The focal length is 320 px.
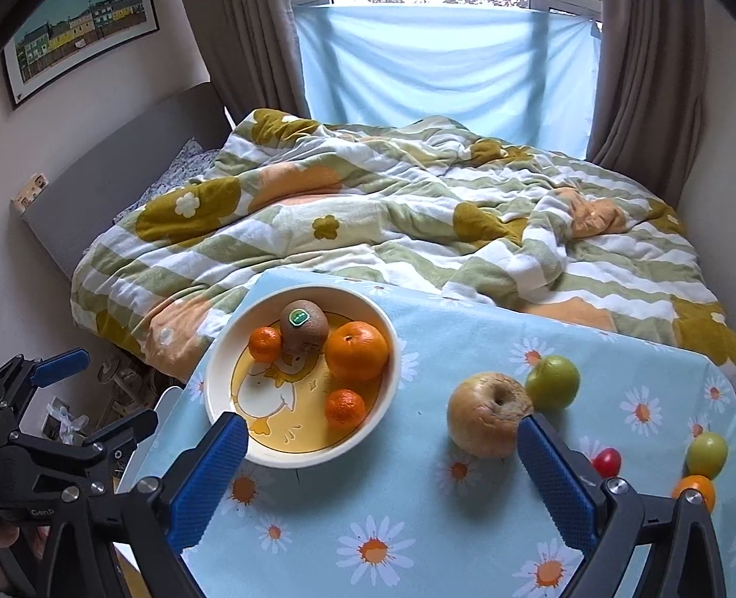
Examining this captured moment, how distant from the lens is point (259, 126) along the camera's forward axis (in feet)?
3.147

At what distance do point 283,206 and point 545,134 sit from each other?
1.179 m

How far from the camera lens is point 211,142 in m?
1.278

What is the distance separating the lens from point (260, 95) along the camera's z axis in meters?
1.194

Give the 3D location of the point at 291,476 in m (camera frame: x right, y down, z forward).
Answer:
(-0.071, 0.159, 0.254)

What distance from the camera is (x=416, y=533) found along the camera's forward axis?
0.208 meters

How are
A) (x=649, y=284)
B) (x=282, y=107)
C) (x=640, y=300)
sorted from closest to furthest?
(x=640, y=300) < (x=649, y=284) < (x=282, y=107)

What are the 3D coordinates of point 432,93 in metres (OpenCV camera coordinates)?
(0.276, -0.922, 1.203)

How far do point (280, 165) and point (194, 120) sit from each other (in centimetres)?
79.9

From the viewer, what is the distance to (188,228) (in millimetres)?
801

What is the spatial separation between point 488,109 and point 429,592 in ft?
5.063

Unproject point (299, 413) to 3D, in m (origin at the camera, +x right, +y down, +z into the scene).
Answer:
(-0.066, 0.108, 0.289)

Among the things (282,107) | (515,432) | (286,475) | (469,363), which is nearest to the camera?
(515,432)

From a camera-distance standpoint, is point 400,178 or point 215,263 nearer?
point 215,263

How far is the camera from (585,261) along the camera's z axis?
643 millimetres

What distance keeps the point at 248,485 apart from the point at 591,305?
2.063ft

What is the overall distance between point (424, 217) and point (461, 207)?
0.294ft

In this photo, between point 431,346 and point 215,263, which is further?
point 215,263

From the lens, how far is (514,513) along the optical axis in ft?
0.671

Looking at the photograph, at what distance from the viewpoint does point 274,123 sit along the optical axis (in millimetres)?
952

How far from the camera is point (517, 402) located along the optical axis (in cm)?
22.0

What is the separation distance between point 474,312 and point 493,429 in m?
0.168

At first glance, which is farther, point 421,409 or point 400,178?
point 400,178
